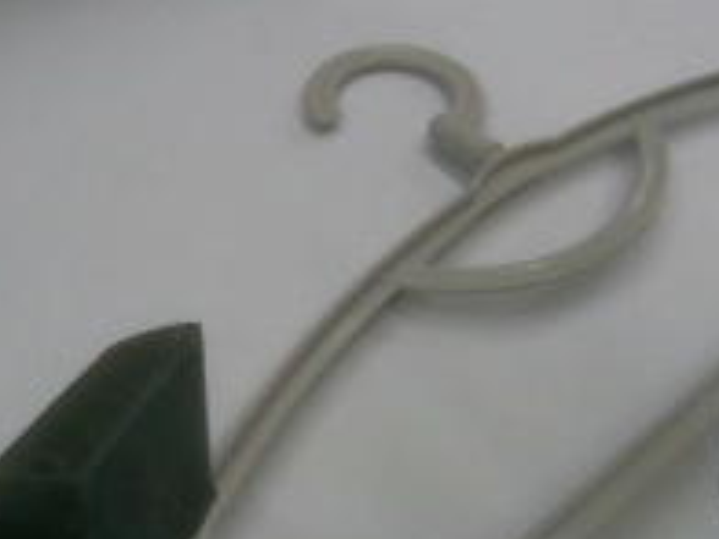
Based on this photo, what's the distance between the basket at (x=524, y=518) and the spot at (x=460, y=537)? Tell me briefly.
I don't see the basket anywhere in the frame.
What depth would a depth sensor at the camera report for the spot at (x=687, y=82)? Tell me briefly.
Looking through the camera, the spot at (x=687, y=82) is about 288mm away.
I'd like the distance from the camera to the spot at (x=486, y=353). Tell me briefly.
The camera is separated from the spot at (x=486, y=353) by 226mm.
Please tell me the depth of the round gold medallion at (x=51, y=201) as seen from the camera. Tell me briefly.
I can't answer that: there isn't a round gold medallion in the photo.
